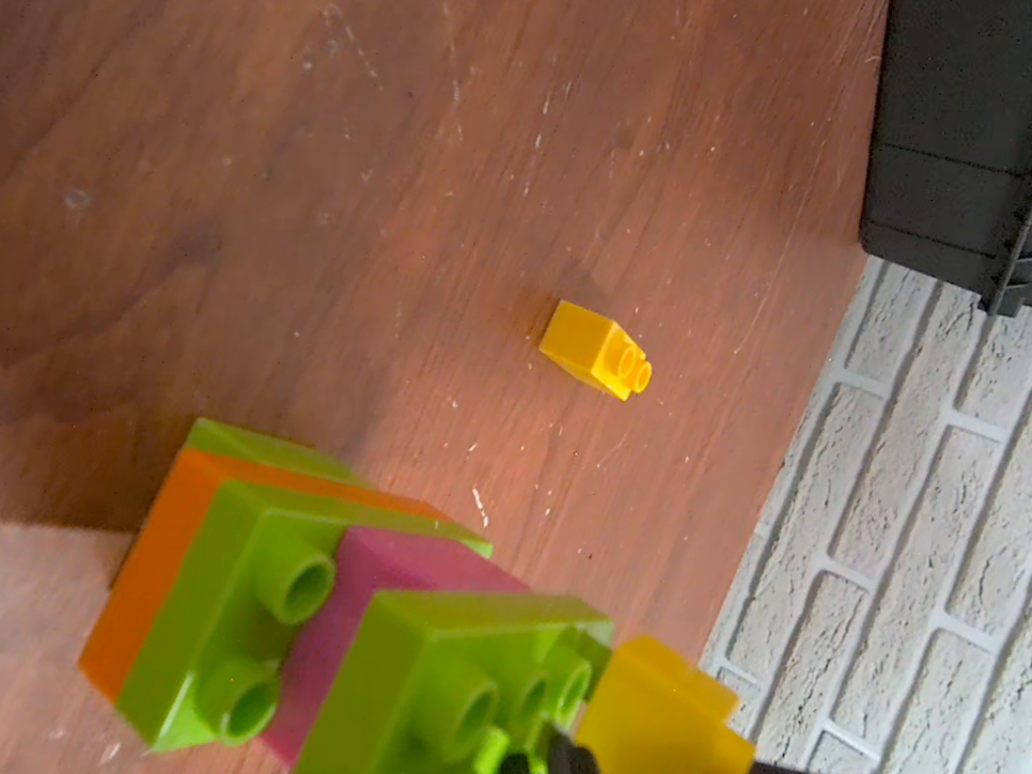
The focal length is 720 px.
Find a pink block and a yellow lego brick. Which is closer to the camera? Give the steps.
Pink block: at (370, 555), depth ≈ 9.9 cm
Yellow lego brick: at (591, 346), depth ≈ 20.0 cm
Comparison: 9.9 < 20.0
Answer: pink block
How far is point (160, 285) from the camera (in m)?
0.11
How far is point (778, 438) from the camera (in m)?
0.56
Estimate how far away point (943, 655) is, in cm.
60.0
